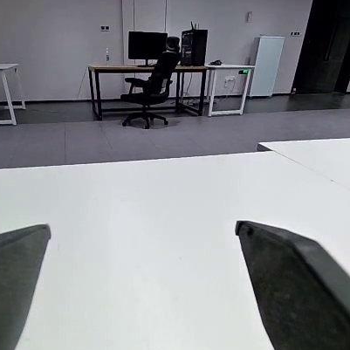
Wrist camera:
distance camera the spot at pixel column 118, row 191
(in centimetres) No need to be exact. 35 cm.
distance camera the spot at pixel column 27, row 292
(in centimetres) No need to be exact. 7 cm.
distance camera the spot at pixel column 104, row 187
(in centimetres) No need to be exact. 36 cm.
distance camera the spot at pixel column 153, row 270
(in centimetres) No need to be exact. 23 cm.
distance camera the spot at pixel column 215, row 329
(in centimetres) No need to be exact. 18 cm.
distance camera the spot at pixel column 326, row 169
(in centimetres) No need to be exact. 46 cm.
